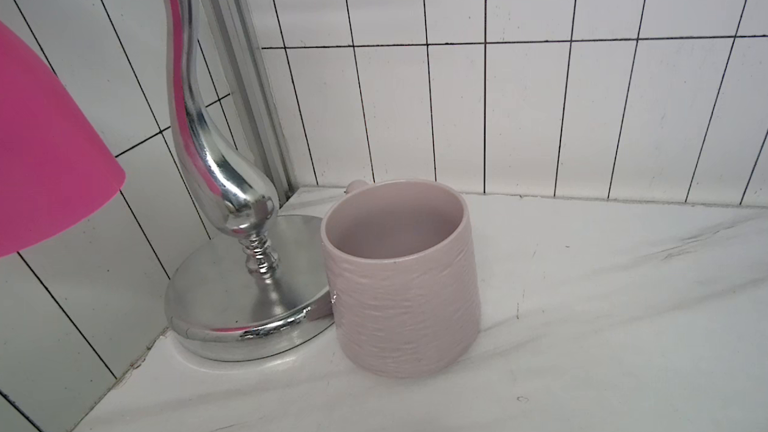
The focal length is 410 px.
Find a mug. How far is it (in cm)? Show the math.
Pixel: (420, 322)
Opposite edges: (329, 285), (476, 267)
Size in pixels = sqrt((476 - 329)^2 + (285 - 267)^2) = 148 px
Real size ≈ 8.6 cm
Depth = focal length * real size / size in pixels = 410 * 8.6 / 148 = 23.8 cm
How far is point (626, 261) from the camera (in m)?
0.327
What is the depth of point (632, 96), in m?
0.391
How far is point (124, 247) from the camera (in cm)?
33.1
